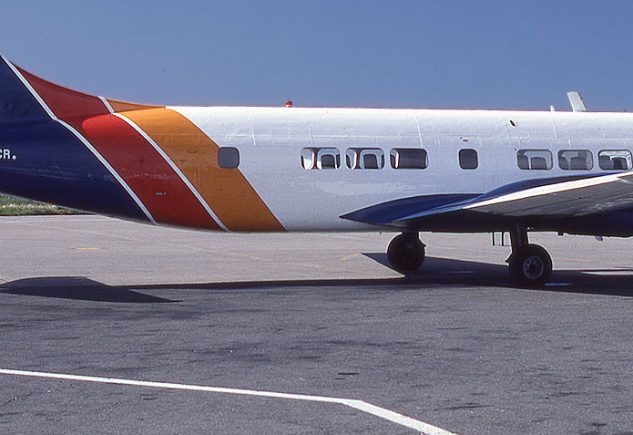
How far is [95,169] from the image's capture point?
1753cm

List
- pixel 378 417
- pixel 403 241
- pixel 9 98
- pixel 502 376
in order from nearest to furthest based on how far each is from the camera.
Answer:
pixel 378 417
pixel 502 376
pixel 9 98
pixel 403 241

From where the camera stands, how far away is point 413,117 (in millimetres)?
19572

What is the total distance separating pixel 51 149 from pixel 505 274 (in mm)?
10143

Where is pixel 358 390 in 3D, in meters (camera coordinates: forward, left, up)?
(8.39, -0.39, -1.59)

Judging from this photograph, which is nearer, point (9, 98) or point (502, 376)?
point (502, 376)

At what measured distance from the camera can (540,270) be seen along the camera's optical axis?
17889mm

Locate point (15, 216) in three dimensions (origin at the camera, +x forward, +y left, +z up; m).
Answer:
(54.51, 17.33, 0.04)

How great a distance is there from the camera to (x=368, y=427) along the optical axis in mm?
7063

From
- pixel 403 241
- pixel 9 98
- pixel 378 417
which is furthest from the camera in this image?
pixel 403 241

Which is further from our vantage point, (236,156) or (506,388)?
(236,156)

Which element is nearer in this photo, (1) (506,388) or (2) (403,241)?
(1) (506,388)

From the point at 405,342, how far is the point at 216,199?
786 cm

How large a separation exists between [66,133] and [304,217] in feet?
15.8

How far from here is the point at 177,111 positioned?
18520mm

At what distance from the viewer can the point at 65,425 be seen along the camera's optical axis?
7.26 metres

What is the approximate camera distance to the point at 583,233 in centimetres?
1846

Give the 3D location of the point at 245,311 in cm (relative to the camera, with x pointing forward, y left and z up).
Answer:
(1422, 109, -145)

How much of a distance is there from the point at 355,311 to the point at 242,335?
2.81 metres

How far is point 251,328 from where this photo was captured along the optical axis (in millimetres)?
12352

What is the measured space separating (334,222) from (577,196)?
5.02 m

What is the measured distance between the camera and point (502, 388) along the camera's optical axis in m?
8.40

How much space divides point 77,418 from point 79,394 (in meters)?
0.90
